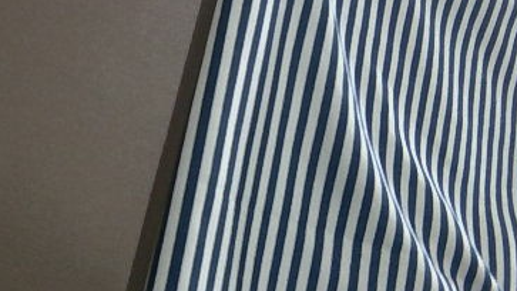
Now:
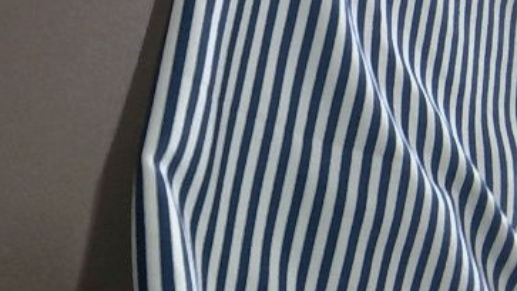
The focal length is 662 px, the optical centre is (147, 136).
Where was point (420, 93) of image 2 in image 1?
[426, 181]
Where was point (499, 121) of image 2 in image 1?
[502, 205]
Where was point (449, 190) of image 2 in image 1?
[454, 279]
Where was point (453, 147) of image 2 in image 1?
[458, 235]
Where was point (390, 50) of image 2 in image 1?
[397, 141]
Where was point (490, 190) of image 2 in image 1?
[494, 276]
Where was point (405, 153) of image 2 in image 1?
[412, 244]
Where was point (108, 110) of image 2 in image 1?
[131, 213]
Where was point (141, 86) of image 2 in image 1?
[162, 187]
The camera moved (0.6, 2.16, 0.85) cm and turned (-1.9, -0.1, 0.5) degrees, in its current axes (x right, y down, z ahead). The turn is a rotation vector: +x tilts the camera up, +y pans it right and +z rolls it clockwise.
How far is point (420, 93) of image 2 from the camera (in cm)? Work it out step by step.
Match in image 1: (426, 181)
Lens distortion: small
With the camera's turn undone = (426, 181) rotated by (1.9, 0.1, -0.5) degrees = (427, 157)
Shift in y = 157 − 93 = 64 px
Pixels from centre = 157 − 136 = 21 px
Depth = (focal length × move down − pixels from centre × move ahead) ÷ shift = (662 × 2.16 − 21 × 0.85) ÷ 64 = (1429.92 − 17.85) ÷ 64 = 1412.07 ÷ 64 = 22.1 cm
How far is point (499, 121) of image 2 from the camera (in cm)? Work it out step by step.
Match in image 1: (502, 205)
Lens distortion: small
With the camera's turn undone = (502, 205) rotated by (1.9, 0.1, -0.5) degrees = (503, 180)
Shift in y = 180 − 121 = 59 px
Pixels from centre = 180 − 136 = 44 px
Depth = (focal length × move down − pixels from centre × move ahead) ÷ shift = (662 × 2.16 − 44 × 0.85) ÷ 59 = (1429.92 − 37.4) ÷ 59 = 1392.52 ÷ 59 = 23.6 cm
